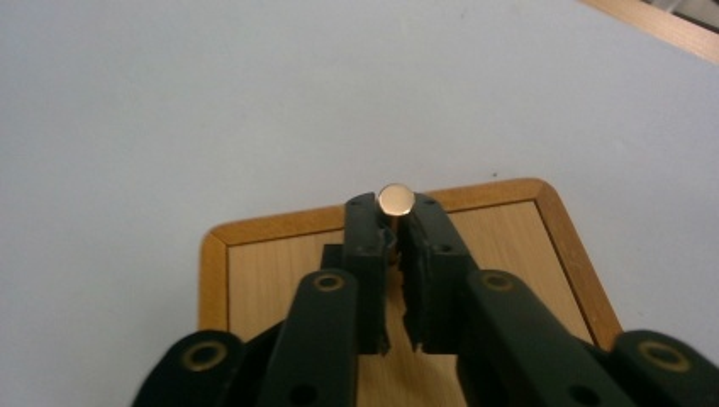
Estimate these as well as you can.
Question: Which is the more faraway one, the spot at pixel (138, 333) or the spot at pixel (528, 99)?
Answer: the spot at pixel (528, 99)

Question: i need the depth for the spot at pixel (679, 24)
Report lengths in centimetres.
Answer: about 22.6 cm

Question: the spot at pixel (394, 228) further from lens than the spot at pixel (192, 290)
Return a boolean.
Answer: false

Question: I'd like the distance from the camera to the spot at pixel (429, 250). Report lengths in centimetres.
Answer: about 7.4 cm

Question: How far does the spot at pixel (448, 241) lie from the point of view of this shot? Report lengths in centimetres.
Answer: about 7.7 cm

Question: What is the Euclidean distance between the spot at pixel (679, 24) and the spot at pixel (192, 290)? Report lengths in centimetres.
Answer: about 30.8 cm

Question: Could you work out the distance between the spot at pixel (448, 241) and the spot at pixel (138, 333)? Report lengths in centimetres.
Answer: about 11.2 cm

